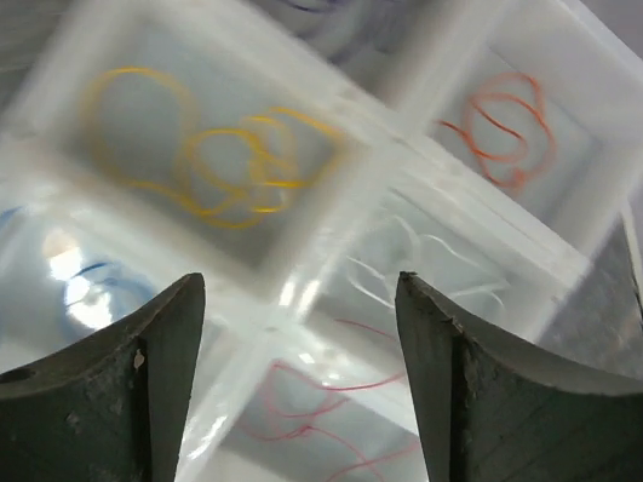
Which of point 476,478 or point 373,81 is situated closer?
point 476,478

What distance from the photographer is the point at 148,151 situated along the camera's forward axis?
11.61 inches

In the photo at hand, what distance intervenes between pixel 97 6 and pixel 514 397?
271mm

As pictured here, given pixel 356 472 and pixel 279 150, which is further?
pixel 356 472

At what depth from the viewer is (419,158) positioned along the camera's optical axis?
0.830ft

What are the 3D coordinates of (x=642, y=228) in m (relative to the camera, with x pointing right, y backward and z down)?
(0.288, -0.431, -0.012)

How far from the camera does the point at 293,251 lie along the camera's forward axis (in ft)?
0.838

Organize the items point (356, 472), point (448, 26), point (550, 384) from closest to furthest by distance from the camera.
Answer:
point (550, 384)
point (448, 26)
point (356, 472)

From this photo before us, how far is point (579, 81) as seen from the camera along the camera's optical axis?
0.305 metres

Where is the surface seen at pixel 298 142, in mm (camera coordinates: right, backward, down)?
(-15, -312, -65)

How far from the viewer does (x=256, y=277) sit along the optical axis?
0.857 feet

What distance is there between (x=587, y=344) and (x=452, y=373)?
13.83 inches

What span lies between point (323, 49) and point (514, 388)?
281mm

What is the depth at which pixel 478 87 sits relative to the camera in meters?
0.333

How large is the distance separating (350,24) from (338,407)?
269mm

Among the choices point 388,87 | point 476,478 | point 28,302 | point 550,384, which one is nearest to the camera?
point 550,384

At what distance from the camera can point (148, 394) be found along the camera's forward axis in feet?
0.317

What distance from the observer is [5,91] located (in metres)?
0.277

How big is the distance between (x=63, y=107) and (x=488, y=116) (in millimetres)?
275

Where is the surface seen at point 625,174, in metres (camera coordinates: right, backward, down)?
(0.208, -0.327, -0.045)

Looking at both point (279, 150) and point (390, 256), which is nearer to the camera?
point (279, 150)

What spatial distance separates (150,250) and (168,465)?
13.9 cm

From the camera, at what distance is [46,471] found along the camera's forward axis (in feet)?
0.199
